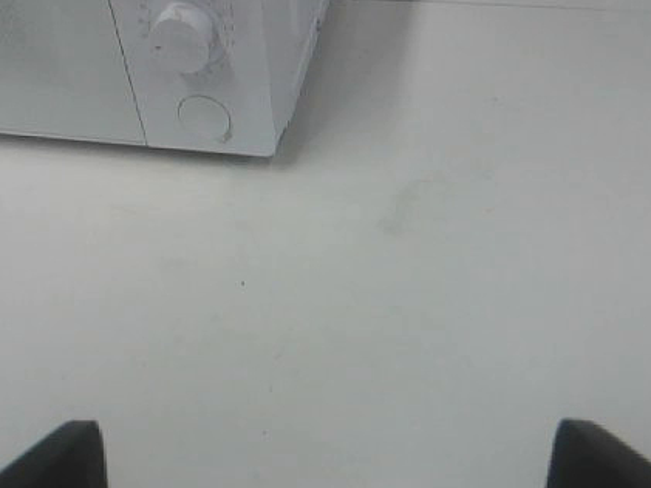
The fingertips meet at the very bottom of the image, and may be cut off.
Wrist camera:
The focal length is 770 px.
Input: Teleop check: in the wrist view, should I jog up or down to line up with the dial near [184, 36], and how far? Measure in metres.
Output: 0.042 m up
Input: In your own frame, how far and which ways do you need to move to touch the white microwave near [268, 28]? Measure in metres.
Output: 0.024 m left, 0.045 m up, 0.392 m forward
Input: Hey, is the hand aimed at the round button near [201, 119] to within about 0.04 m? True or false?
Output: false
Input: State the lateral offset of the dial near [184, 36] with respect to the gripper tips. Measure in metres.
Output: 0.072 m left
